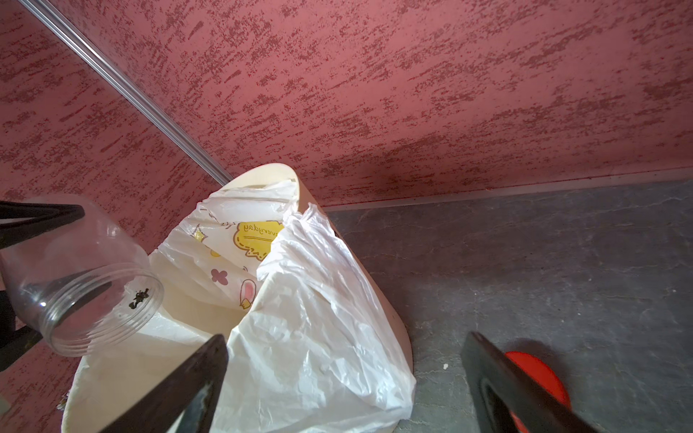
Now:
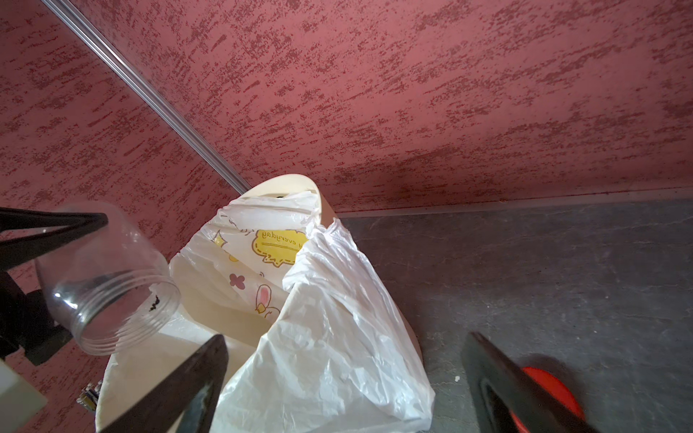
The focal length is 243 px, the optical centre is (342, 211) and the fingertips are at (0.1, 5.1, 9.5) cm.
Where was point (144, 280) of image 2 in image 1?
[122, 274]
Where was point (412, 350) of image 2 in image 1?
[392, 337]
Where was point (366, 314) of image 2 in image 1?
[344, 303]
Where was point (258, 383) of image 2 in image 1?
[231, 378]
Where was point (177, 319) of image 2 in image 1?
[154, 317]
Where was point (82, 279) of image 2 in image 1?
[52, 276]
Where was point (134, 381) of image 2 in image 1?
[109, 384]
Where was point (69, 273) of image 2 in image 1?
[38, 270]
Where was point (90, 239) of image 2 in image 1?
[62, 233]
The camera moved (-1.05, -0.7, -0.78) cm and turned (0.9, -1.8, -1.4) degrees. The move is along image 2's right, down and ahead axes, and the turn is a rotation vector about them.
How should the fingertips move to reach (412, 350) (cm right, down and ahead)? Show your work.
Match in image 1: (392, 337)
Lens distortion: small
Corrected for the turn = (392, 337) rotated by (-0.9, 1.8, 1.4) degrees = (397, 344)
Disparity in x = 397 - 412 = -15 px
Pixels from centre = 397 - 342 = 55 px
Depth = (focal length * move right - pixels from centre * move ahead) / disparity = (243 * (-1.05) - 55 * (-0.78)) / (-15) = (-255.15 - (-42.9)) / (-15) = -212.25 / (-15) = 14.2 cm
Right of the camera: about 4.1 cm
Down from the camera: about 7.6 cm
From the fingertips = (right, down, depth) - fingertips = (4.1, 7.6, 14.2) - (0.1, 5.1, 9.5) = (4.0, 2.5, 4.7) cm
Between the fingers? no
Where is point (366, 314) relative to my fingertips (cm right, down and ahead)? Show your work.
Match in image 1: (344, 303)
Lens distortion: small
Corrected for the turn = (344, 303) rotated by (-0.9, 1.8, 1.4) degrees = (349, 308)
Disparity in x = 349 - 366 = -17 px
Pixels from centre = 349 - 342 = 7 px
Depth = (focal length * move right - pixels from centre * move ahead) / disparity = (243 * (-1.05) - 7 * (-0.78)) / (-17) = (-255.15 - (-5.46)) / (-17) = -249.69 / (-17) = 14.7 cm
Right of the camera: about 1.4 cm
Down from the camera: about 5.8 cm
From the fingertips = (right, down, depth) - fingertips = (1.4, 5.8, 14.7) - (0.1, 5.1, 9.5) = (1.3, 0.7, 5.2) cm
Between the fingers? no
